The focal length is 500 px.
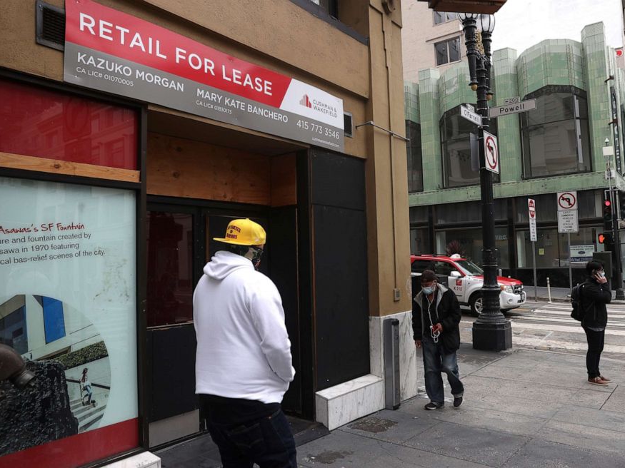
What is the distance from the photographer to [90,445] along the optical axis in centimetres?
347

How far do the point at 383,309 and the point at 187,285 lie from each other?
2.44 metres

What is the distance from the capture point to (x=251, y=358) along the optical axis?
106 inches

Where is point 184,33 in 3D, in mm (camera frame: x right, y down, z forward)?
(-1099, -1722, 4293)

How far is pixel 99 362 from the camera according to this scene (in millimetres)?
3599

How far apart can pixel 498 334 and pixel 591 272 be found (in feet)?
10.1

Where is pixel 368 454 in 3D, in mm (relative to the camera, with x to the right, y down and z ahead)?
(522, 2070, 4659)

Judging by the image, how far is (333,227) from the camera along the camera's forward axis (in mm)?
5795

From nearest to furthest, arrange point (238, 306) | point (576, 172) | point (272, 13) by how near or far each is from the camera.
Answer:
1. point (238, 306)
2. point (272, 13)
3. point (576, 172)

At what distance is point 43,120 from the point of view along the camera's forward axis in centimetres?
335

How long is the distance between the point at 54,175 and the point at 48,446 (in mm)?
1786

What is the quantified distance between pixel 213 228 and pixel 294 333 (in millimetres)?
1501

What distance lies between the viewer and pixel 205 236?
17.8ft

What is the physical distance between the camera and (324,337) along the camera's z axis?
5.55 metres

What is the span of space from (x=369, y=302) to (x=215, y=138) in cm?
274

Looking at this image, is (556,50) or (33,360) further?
(556,50)

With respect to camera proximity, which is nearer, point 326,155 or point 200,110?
point 200,110

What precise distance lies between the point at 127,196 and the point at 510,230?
23890mm

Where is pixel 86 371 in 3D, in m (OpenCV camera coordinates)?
(-1.59, 0.97, 3.53)

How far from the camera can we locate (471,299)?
14.7m

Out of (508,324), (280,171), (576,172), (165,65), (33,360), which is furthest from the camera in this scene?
(576,172)

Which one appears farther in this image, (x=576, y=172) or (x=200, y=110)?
(x=576, y=172)

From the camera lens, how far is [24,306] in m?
3.19
